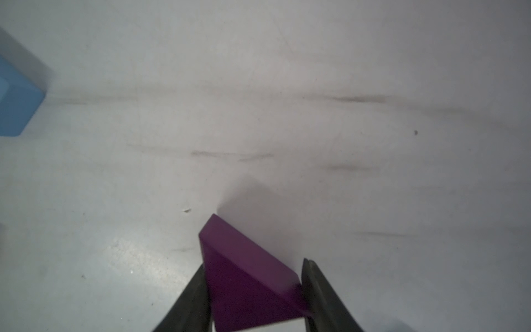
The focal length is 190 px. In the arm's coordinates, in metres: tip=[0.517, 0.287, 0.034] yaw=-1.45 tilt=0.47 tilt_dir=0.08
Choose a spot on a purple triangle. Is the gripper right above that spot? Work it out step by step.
Purple triangle: at (243, 276)
Going straight down, the gripper lands at: (262, 272)
Gap right in the image: about -0.008 m
Gap up in the image: about 0.008 m, ignoring height (the point only appears below the landing spot because of the viewpoint)
Image right, in the arm's axes = (cos(yaw), sin(yaw)) = (cos(-1.45), sin(-1.45)) = (0.121, -0.993)
Image up, in the arm's axes = (-sin(yaw), cos(yaw)) = (0.993, 0.121)
Move = gap right * image right + gap up * image up = -0.008 * (0.121, -0.993) + 0.008 * (0.993, 0.121) = (0.007, 0.009) m
Goal = tip + move = (0.517, 0.287) + (0.007, 0.009) = (0.524, 0.296) m
Length of the move = sqrt(0.007^2 + 0.009^2) = 0.011 m
Lined up (within 0.02 m)? 0.011 < 0.02, so yes
